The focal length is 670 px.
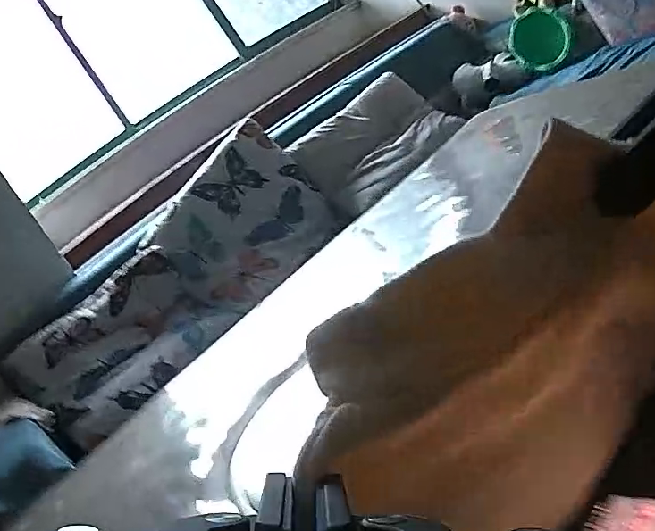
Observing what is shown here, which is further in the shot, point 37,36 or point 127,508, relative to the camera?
point 37,36

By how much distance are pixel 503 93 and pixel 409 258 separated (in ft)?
6.783

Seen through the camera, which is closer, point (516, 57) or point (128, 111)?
point (516, 57)

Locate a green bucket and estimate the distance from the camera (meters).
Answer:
(540,41), 2.379 meters

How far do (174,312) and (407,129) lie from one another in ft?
3.547

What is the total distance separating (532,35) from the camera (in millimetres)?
2391

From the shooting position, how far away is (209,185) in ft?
6.948

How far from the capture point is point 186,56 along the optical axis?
310.3 cm

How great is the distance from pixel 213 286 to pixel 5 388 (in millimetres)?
783

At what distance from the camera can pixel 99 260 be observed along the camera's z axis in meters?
2.129

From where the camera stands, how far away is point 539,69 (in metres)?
2.364

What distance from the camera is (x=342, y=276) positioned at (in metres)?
0.687

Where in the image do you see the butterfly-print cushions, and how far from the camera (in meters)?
(201, 252), 2.034 meters

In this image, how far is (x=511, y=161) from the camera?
2.294 feet

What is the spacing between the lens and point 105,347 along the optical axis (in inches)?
72.91

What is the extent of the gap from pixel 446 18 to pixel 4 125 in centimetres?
205.3

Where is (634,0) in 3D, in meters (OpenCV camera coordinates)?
(1.055, -0.939, 1.998)

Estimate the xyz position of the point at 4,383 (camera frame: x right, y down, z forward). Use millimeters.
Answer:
(-1064, 370, 1976)

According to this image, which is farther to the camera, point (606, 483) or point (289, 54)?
point (289, 54)
